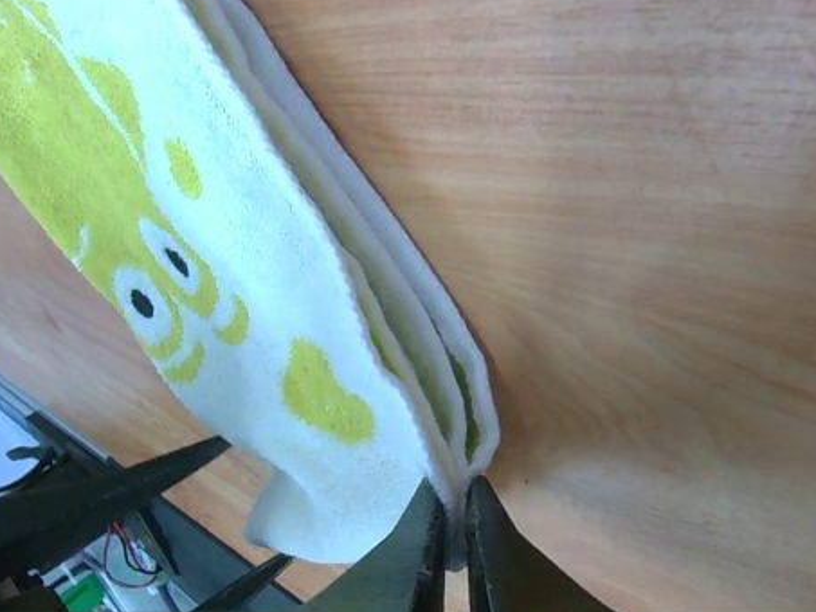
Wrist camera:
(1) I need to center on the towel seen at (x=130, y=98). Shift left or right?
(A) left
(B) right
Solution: (A) left
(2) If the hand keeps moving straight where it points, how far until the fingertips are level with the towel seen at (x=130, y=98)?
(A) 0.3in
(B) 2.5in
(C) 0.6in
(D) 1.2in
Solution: (B) 2.5in
